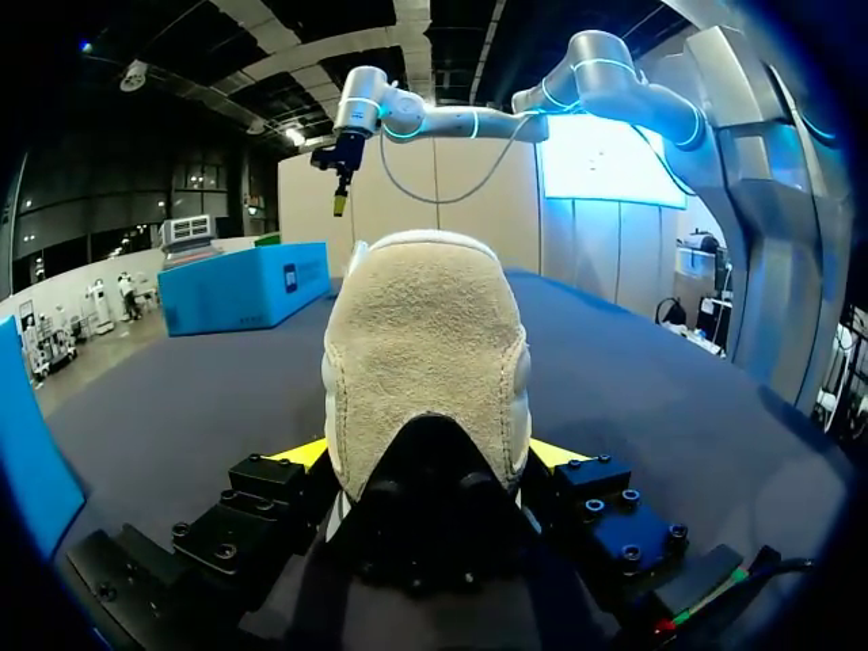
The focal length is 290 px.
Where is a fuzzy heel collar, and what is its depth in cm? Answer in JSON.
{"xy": [423, 341], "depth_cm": 9.1}
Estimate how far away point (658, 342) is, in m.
0.299
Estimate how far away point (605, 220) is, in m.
2.022
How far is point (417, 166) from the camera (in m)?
2.081
